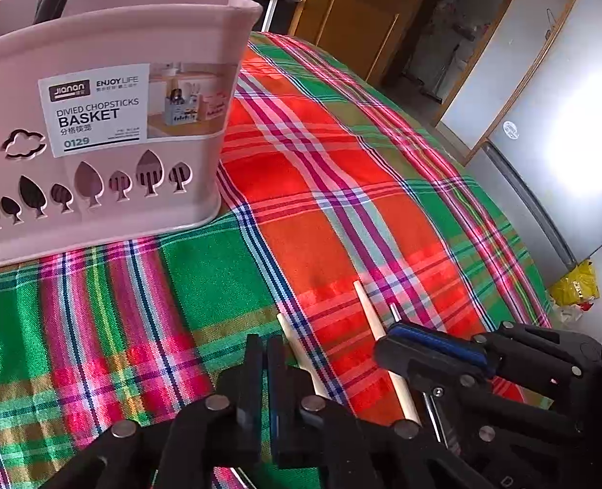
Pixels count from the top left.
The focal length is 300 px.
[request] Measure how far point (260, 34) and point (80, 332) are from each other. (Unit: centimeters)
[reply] 49.1 cm
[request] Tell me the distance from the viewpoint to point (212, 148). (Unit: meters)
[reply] 0.122 m
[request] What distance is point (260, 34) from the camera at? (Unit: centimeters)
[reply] 40.0 cm
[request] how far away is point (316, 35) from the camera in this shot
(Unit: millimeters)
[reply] 1104 mm
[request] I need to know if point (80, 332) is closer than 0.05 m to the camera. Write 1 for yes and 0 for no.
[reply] 0
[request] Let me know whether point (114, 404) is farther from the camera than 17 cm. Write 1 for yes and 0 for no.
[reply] 0
